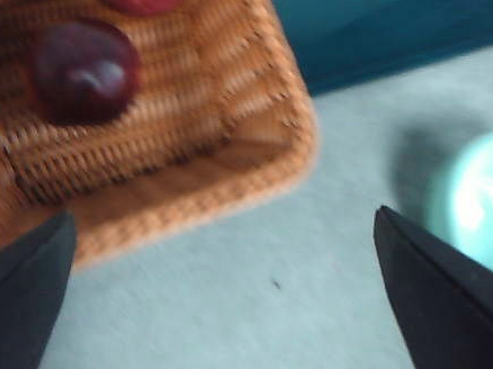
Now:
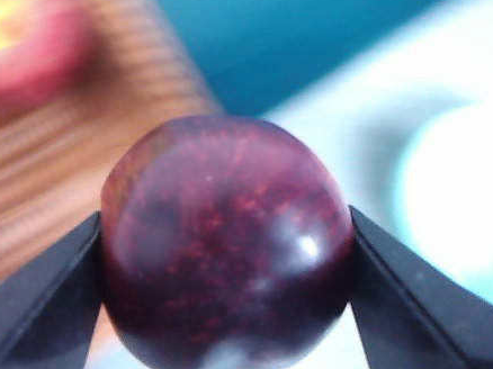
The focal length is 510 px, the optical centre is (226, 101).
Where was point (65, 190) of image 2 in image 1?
[139, 98]
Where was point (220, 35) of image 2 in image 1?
[295, 8]
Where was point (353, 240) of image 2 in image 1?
on the gripper
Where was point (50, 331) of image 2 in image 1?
on the gripper
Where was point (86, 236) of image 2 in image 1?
on the gripper
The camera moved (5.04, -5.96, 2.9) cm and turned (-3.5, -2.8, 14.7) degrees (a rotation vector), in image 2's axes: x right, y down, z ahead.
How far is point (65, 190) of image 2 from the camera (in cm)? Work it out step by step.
Same point in image 1: (139, 98)
Lens distortion: small
Without the rotation = (139, 98) rotated by (3.5, 2.8, -14.7) degrees = (162, 86)
Parallax in y = 86 − 190 = -104 px
Pixels from centre = 86 − 101 = -15 px
Depth = (focal length × move down − pixels from centre × move ahead) / parallax = (510 × (-5.96) − (-15) × 2.9) / (-104) = (-3039.6 − (-43.5)) / (-104) = -2996.1 / (-104) = 28.8 cm
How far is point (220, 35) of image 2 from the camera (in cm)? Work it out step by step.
Same point in image 1: (295, 8)
Lens distortion: small
Without the rotation = (295, 8) rotated by (3.5, 2.8, -14.7) degrees = (291, -43)
Parallax in y = -43 − 35 = -78 px
Pixels from centre = -43 − 101 = -144 px
Depth = (focal length × move down − pixels from centre × move ahead) / parallax = (510 × (-5.96) − (-144) × 2.9) / (-78) = (-3039.6 − (-417.6)) / (-78) = -2622 / (-78) = 33.6 cm
